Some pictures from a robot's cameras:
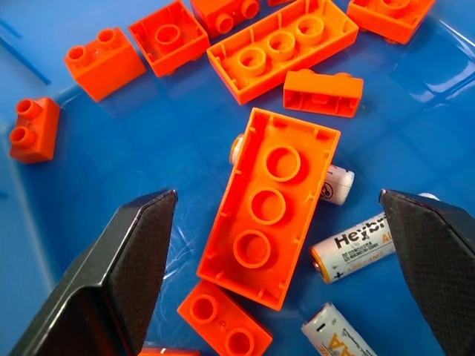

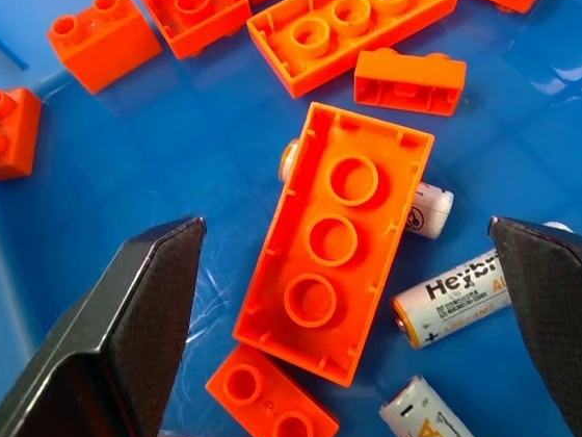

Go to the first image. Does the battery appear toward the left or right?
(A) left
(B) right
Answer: (B) right
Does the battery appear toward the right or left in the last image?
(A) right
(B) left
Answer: (A) right
